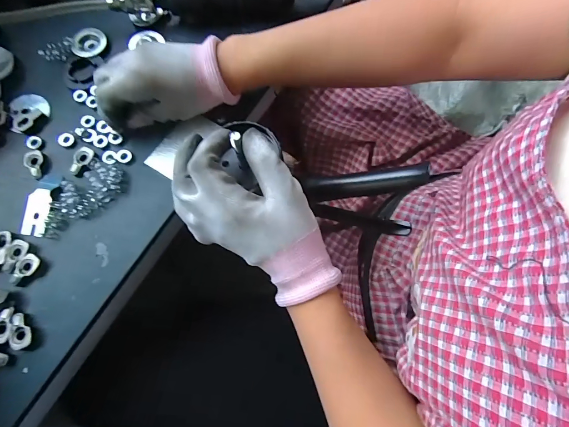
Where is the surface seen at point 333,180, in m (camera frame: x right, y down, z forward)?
(0.041, -0.028, 0.269)

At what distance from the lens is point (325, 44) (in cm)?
29.3

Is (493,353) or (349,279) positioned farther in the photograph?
(349,279)

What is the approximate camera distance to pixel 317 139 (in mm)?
412

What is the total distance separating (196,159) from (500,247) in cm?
20.1

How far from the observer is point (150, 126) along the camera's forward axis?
322 millimetres

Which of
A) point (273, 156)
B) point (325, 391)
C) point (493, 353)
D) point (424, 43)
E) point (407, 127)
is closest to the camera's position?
point (493, 353)

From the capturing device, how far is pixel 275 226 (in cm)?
22.6

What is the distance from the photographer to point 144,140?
32.2 cm

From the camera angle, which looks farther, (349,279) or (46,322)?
(349,279)

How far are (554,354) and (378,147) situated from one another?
0.944 feet

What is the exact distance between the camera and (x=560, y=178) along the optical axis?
176 millimetres

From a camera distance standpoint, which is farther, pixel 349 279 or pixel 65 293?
pixel 349 279

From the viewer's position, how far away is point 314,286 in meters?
0.238

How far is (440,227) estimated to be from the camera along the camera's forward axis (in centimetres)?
23.7

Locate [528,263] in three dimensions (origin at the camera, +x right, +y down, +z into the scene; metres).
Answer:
(0.128, 0.026, 0.165)

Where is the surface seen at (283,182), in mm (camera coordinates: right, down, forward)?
(-1, -23, 229)

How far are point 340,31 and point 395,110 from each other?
15.1 centimetres

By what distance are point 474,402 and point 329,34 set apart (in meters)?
0.295

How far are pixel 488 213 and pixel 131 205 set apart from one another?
298 millimetres

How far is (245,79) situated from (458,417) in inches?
11.96

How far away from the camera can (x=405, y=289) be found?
30.4 centimetres

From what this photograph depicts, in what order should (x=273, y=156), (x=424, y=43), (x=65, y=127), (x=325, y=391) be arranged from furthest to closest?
(x=65, y=127) → (x=424, y=43) → (x=325, y=391) → (x=273, y=156)
